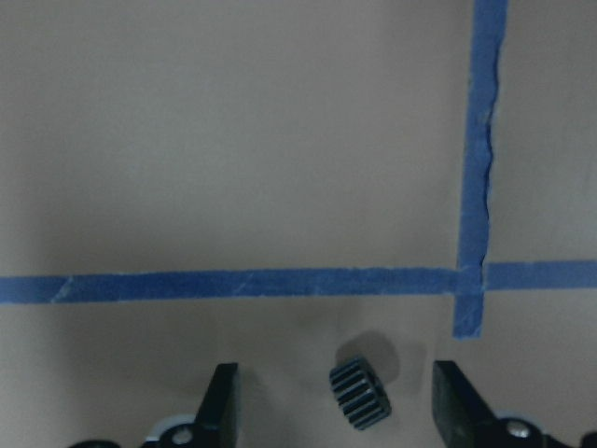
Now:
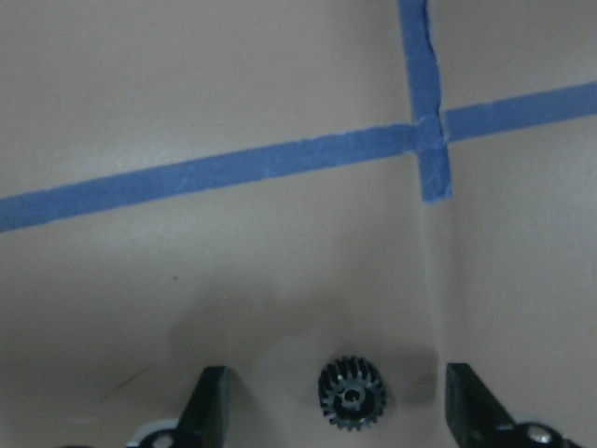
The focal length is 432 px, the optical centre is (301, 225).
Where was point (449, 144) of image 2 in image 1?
[486, 292]
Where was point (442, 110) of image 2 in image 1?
[485, 262]
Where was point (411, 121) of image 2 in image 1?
[455, 267]
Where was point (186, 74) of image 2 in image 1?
[260, 197]
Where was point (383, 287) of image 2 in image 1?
[402, 402]
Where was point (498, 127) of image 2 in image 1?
[534, 284]
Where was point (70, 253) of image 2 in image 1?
[131, 329]
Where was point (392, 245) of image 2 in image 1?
[417, 368]
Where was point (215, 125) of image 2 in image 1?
[278, 244]
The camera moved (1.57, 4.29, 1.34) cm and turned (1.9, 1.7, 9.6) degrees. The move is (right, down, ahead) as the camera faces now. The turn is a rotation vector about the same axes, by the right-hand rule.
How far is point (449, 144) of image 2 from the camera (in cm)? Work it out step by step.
Same point in image 1: (486, 292)
Lens distortion: small
Corrected for the turn = (486, 292) rotated by (-1.9, -1.7, -9.6) degrees = (482, 275)
Parallax in y = 275 - 144 = 131 px
Pixels from centre = 275 - 225 = 50 px
Depth = (focal length * move down - pixels from centre * move ahead) / parallax = (432 * 4.29 - 50 * 1.34) / 131 = (1853.28 - 67) / 131 = 1786.28 / 131 = 13.6 cm
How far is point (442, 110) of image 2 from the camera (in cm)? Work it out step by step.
Same point in image 1: (485, 262)
Lens distortion: small
Corrected for the turn = (485, 262) rotated by (-1.9, -1.7, -9.6) degrees = (475, 246)
Parallax in y = 246 - 110 = 136 px
Pixels from centre = 246 - 225 = 21 px
Depth = (focal length * move down - pixels from centre * move ahead) / parallax = (432 * 4.29 - 21 * 1.34) / 136 = (1853.28 - 28.14) / 136 = 1825.14 / 136 = 13.4 cm
